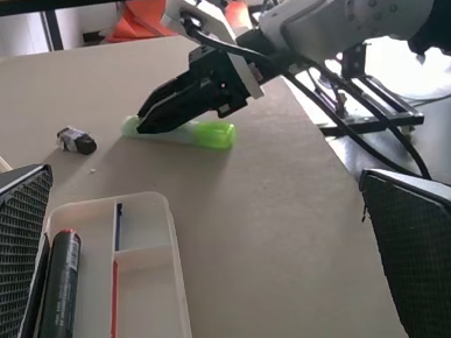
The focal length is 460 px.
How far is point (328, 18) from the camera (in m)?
0.359
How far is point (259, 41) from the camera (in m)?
0.394
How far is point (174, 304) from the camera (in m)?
0.265
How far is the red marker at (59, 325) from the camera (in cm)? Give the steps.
Actual size ≈ 1.8 cm
Edge pixels: (39, 323), (73, 327)
Size in pixels = √((73 − 39)² + (327 − 323)²) = 34 px
Depth = focal length × actual size ÷ size in pixels = 460 × 1.8 ÷ 34 = 24.4 cm
